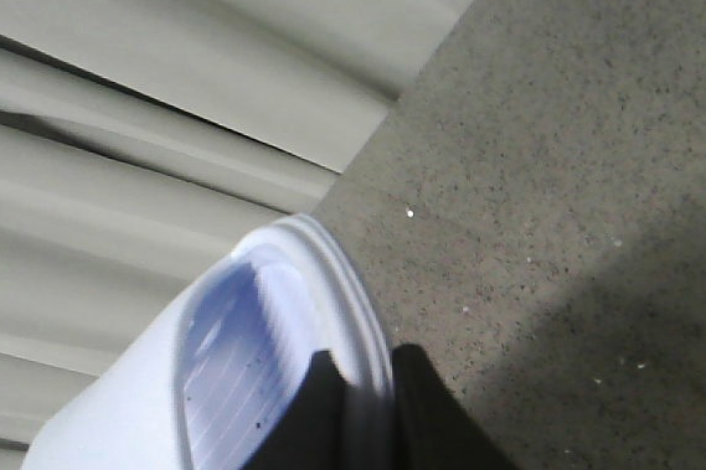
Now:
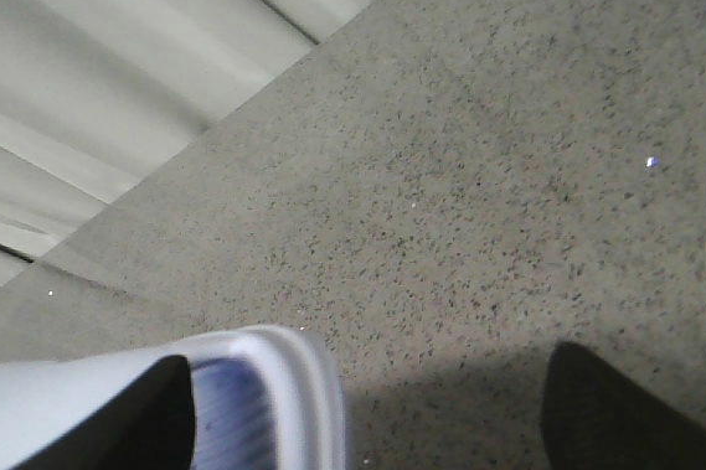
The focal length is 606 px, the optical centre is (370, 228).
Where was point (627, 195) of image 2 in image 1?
[522, 287]
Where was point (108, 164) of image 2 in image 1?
hidden
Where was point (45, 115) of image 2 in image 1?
[111, 337]
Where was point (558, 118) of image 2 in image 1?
[472, 241]
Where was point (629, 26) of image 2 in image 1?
[498, 166]
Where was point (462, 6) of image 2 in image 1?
[395, 170]
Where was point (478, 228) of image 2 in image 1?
[442, 336]
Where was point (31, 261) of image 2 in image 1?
hidden
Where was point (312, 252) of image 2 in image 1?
hidden
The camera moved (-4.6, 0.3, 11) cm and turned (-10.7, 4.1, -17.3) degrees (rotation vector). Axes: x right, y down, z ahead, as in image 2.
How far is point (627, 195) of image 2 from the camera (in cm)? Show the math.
In image 1: (522, 287)
Lens distortion: small
Without the rotation = (522, 287) rotated by (10.7, -4.1, 17.3) degrees = (469, 210)
Shift in x = 469 - 627 = -158 px
Pixels from centre = 469 - 370 = 99 px
Depth = (focal length * move right - pixels from centre * move ahead) / shift = (606 * (-4.6) - 99 * 11) / (-158) = (-2787.6 - 1089) / (-158) = -3876.6 / (-158) = 24.5 cm
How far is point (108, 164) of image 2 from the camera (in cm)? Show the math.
In image 1: hidden, so can't triangulate
Depth by eye ≈ 69.2 cm
